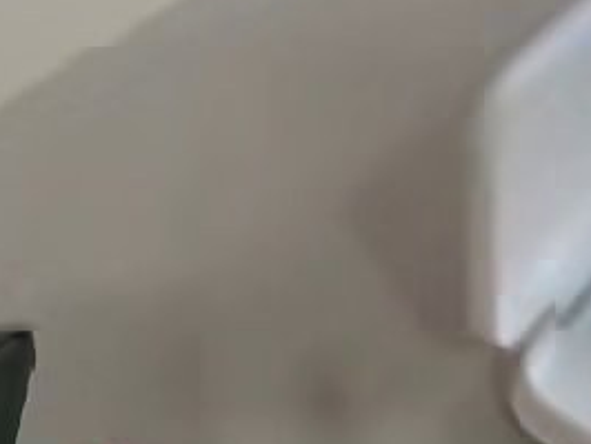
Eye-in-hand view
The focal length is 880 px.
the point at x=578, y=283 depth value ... 25.5 cm
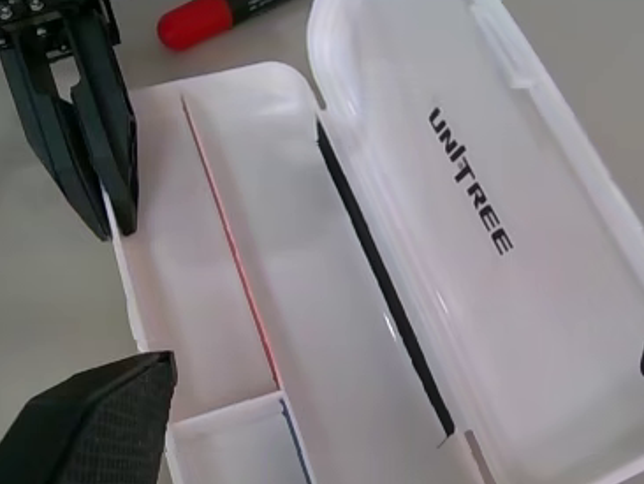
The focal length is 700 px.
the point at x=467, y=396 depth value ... 21.7 cm
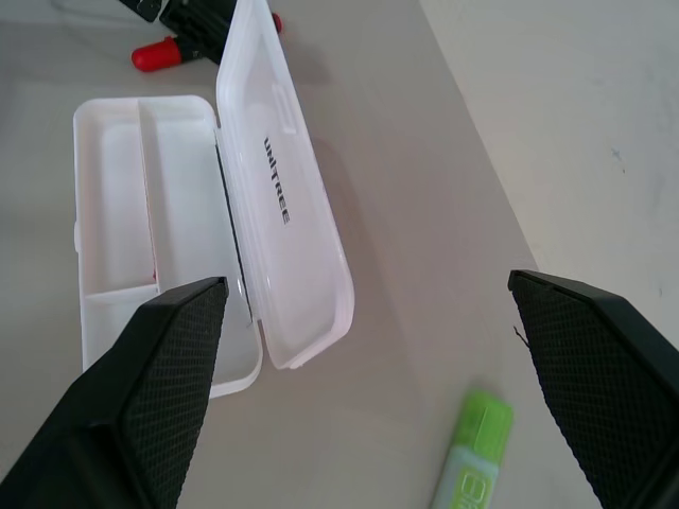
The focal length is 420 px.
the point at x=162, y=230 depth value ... 25.6 cm
